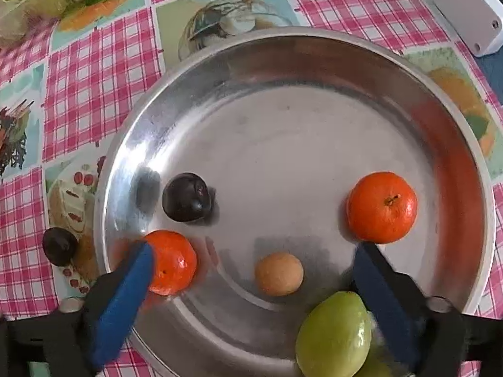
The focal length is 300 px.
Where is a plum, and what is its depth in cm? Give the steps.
Position in the image: (188, 197)
Edge pixels: (179, 174), (192, 220)
Size in the image = √((192 − 179)² + (220 − 174)²) = 48 px
Physical size ≈ 2.8 cm
Depth = focal length × physical size ÷ size in the image = 300 × 2.8 ÷ 48 = 17.5 cm
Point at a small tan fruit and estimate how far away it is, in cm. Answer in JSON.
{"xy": [279, 274], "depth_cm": 14.8}
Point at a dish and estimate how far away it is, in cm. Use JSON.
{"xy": [352, 48], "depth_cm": 17.4}
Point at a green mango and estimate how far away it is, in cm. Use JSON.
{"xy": [333, 340], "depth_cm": 12.3}
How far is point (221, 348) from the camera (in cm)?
15.3
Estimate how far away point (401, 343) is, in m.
0.061
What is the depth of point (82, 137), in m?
0.212
